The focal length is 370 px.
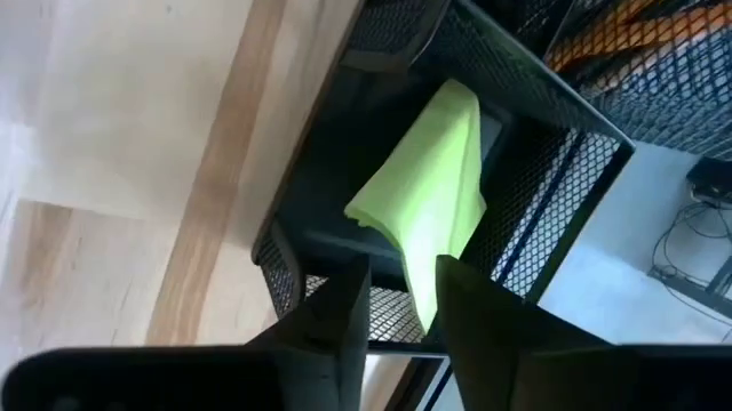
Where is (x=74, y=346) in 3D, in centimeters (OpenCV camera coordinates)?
(-10.9, 5.1, 13.4)

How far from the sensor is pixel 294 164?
0.14m

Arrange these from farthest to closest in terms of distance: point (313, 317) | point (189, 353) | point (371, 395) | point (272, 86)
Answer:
1. point (371, 395)
2. point (272, 86)
3. point (313, 317)
4. point (189, 353)

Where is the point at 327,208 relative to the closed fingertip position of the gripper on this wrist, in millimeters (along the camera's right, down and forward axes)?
(-29, -18, 46)

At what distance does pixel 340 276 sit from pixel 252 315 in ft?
0.31

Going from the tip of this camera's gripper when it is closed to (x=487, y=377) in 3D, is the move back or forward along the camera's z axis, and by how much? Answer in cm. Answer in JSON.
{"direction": "back", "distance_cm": 3.8}

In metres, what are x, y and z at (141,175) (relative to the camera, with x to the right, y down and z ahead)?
(-0.077, -0.010, 0.121)

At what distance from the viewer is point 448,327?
0.304 ft

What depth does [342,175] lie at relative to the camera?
0.496 feet

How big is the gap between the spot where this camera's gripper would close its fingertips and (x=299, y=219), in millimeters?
61

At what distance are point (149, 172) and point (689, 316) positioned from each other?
371.8cm

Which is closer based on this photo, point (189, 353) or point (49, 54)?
point (189, 353)

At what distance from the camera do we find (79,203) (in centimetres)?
11.7

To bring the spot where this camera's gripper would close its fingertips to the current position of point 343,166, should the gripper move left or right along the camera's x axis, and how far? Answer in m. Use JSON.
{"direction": "left", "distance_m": 0.022}

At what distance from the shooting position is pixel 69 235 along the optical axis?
0.390ft

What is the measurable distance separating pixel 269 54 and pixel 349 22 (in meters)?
0.03

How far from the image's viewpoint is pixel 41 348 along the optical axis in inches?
5.08

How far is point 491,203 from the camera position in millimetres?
191

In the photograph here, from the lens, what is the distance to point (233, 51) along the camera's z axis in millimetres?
119

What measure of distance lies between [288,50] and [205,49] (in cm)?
2.7

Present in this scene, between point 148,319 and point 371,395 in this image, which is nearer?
point 148,319

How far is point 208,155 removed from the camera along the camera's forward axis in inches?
5.06

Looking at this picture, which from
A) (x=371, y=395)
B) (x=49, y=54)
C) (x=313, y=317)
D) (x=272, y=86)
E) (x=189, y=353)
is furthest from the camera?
(x=371, y=395)

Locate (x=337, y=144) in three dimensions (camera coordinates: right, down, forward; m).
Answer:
(-0.014, -0.025, 0.146)

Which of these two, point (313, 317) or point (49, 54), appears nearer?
point (313, 317)

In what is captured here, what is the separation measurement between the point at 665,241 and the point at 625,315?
53.4cm

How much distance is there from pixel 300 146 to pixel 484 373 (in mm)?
102
